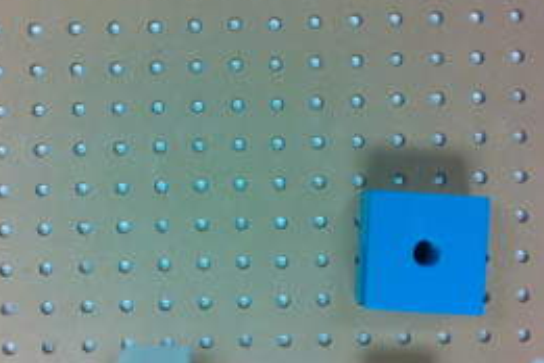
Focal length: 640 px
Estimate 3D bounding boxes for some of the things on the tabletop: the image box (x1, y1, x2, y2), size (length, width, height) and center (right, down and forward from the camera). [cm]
blue cube block: [356, 190, 490, 315]; [7.3, 7.0, 2.7]; [8.9, 4.3, 40.1] cm

